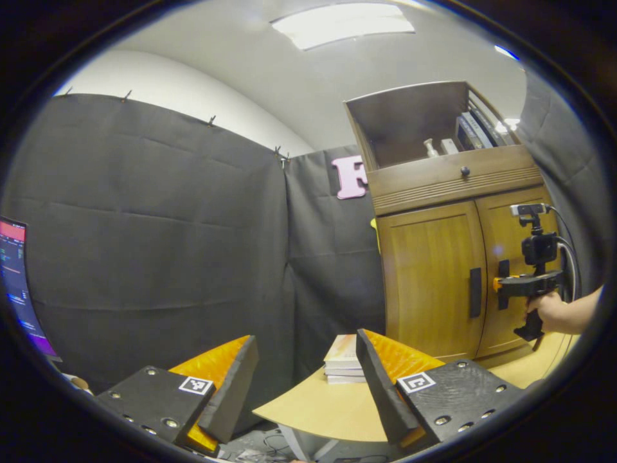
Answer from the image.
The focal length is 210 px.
Determine whether point (231, 237) or point (244, 174) is closer to the camera.
Answer:
point (231, 237)
Depth of point (180, 132) from the viewer? (Unit: centimeters)
Answer:
approx. 106.5 cm
How far is point (187, 169) from me, looking through this camera? (Unit: centimeters)
Answer:
approx. 105.7 cm
